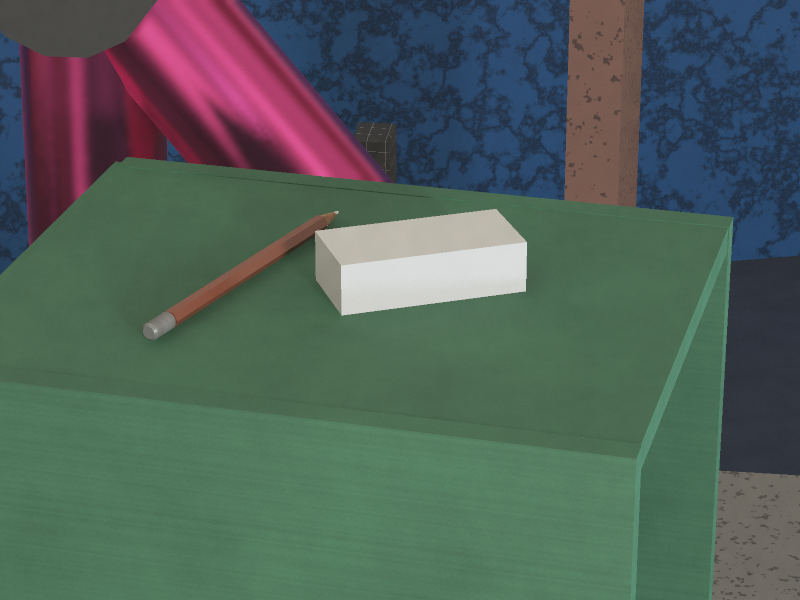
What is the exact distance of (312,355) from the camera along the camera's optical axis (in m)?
1.01

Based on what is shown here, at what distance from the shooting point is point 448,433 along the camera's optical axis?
952 millimetres

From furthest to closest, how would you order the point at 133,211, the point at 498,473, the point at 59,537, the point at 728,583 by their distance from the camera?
the point at 728,583 → the point at 133,211 → the point at 59,537 → the point at 498,473

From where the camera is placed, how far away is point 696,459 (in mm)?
1179

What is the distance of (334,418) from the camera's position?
963 mm

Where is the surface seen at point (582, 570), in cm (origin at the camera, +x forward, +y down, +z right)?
(95.8, 9.9, 6.7)

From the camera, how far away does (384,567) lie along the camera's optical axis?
980 mm

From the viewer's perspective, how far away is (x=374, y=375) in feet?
3.27

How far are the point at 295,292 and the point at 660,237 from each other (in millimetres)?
164

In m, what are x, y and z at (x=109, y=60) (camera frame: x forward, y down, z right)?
(1.310, -0.120, -0.145)

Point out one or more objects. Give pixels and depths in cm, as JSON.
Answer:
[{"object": "pencil", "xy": [235, 277], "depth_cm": 106.7}]

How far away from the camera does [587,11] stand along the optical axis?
2.56 m

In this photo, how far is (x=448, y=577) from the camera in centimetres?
97.4

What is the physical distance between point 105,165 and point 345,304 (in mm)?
322

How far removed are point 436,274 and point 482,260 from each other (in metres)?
0.02

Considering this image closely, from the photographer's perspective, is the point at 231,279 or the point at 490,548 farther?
the point at 231,279

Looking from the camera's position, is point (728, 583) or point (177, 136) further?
point (728, 583)

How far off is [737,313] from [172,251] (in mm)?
3568
